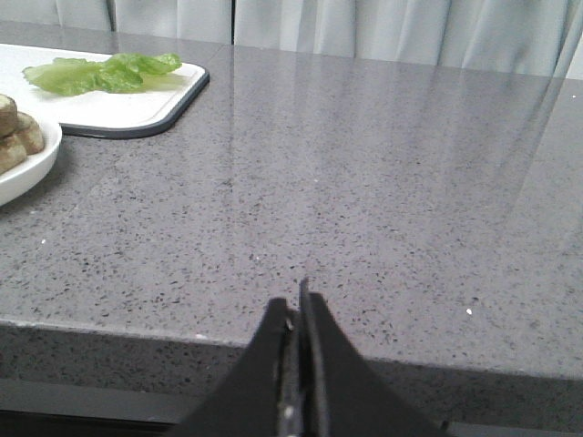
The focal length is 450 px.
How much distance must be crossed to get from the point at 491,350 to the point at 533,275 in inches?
2.99

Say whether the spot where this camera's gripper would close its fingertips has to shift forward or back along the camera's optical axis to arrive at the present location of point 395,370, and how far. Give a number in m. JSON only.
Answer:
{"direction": "forward", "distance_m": 0.080}

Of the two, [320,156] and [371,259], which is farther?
[320,156]

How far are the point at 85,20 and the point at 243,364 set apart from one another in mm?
798

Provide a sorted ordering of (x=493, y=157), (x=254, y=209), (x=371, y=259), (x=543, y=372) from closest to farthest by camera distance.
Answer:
(x=543, y=372) → (x=371, y=259) → (x=254, y=209) → (x=493, y=157)

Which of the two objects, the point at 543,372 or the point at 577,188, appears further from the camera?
the point at 577,188

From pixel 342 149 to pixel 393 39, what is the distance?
1.381 feet

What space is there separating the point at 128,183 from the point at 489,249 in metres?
0.24

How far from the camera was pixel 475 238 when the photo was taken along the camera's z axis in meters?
0.29

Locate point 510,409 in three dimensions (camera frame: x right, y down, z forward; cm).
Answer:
(9.9, 9.0, 20.3)

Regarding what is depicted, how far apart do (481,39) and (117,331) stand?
72.2cm

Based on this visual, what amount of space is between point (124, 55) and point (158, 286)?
1.118ft

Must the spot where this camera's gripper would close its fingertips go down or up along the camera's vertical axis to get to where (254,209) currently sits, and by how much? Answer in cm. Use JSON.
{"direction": "up", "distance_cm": 3.1}

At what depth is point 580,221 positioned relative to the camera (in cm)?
31.9

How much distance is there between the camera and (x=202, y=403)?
0.07 meters

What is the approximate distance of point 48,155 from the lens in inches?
11.28

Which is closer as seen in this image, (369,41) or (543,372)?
(543,372)

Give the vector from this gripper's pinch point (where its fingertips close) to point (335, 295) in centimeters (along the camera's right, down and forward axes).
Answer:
(2.1, 1.2, 11.1)

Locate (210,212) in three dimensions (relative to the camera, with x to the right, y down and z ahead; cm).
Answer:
(-5.0, 0.3, 28.5)

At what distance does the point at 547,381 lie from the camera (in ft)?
0.65

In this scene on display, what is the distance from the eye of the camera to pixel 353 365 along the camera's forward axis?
8.0 cm

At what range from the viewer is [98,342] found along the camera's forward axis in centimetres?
19.5

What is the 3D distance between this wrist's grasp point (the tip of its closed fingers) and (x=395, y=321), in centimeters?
11.2

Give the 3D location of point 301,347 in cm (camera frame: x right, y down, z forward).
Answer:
(0.3, 3.0, 9.5)

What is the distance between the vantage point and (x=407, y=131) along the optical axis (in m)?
0.45

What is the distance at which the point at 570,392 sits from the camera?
19.9 cm

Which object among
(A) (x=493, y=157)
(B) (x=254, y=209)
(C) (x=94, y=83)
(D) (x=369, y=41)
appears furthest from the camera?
(D) (x=369, y=41)
